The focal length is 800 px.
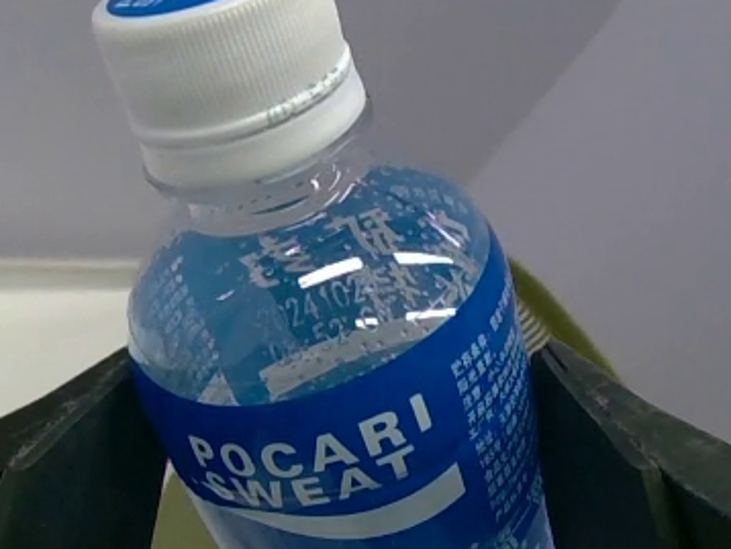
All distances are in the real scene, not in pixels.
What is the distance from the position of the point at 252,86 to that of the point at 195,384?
0.042 metres

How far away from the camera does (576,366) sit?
4.74 inches

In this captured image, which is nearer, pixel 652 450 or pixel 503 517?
pixel 652 450

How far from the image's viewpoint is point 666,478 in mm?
82

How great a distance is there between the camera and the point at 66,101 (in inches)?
23.30

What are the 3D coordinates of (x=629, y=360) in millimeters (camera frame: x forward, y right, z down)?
(683, 229, 74)

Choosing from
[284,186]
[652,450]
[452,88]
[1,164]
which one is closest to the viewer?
[652,450]

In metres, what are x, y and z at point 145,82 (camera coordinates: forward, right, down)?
(0.106, -0.029, -0.025)

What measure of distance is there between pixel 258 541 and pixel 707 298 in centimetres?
58.2

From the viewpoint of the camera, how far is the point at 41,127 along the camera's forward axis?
1.980 feet

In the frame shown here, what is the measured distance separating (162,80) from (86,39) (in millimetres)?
500

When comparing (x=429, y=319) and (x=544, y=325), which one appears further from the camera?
(x=544, y=325)

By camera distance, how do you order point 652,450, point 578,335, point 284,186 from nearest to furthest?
point 652,450
point 284,186
point 578,335

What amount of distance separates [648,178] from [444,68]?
0.199 metres

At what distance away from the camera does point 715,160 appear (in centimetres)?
62.0

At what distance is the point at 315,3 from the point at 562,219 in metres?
0.663

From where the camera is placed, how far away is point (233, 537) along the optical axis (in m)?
0.125

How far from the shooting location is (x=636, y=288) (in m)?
0.679

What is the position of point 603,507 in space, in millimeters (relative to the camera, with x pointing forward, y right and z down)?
(74, 22, 22)

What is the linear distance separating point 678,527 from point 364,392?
0.049 metres

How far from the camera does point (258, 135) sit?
10.8 centimetres

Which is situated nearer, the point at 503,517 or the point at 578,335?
the point at 503,517

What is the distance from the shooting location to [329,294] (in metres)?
0.111
